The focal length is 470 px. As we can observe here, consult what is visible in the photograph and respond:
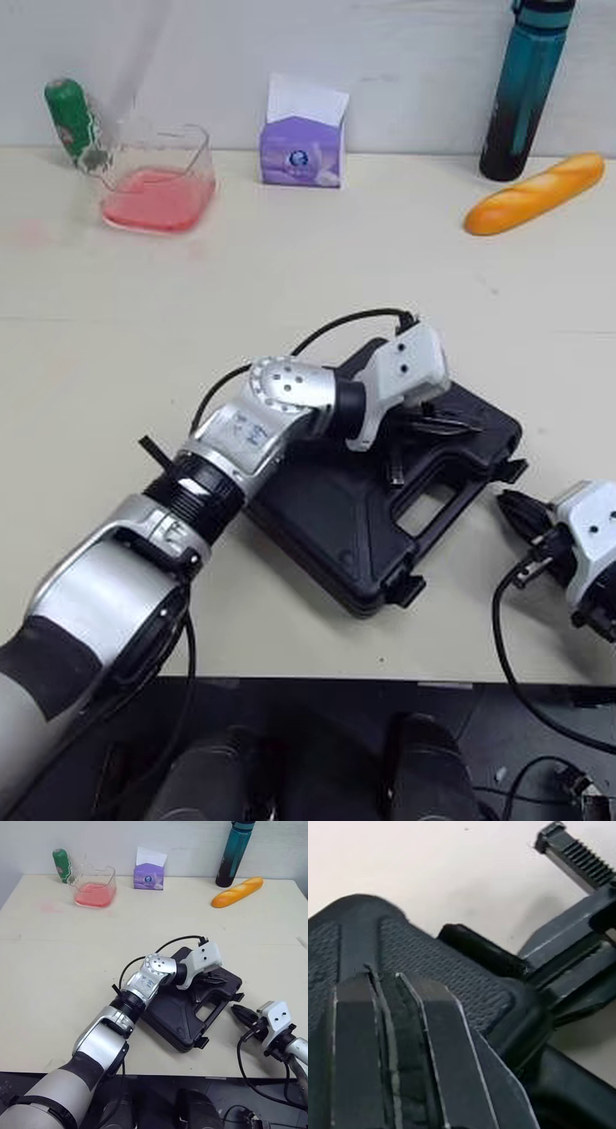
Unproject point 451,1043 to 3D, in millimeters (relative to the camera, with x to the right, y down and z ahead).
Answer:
(-2, 10, 67)

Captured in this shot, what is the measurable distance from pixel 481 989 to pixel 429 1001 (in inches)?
1.72

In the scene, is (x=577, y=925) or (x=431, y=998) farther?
(x=577, y=925)

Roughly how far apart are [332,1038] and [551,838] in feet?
0.555

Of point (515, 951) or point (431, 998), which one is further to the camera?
point (515, 951)

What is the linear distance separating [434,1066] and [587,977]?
106 mm

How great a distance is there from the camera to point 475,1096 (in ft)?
0.199

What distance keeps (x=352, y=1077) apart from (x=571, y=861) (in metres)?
0.161

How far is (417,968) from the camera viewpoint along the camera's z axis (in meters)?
0.118

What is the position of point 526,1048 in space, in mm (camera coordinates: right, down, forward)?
(15, 17, 111)

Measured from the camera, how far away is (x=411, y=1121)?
58mm

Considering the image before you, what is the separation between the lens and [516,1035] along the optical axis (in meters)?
0.109

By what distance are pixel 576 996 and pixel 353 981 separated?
0.092m

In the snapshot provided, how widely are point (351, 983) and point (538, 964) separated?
0.289 feet

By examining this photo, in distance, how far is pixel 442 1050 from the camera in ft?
0.214

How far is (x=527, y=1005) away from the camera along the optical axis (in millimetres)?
114

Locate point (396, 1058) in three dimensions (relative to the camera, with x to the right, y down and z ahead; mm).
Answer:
(-9, 12, 64)

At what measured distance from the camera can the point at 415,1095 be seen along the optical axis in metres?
0.061

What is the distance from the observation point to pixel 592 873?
188 millimetres

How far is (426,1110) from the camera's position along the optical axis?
59mm
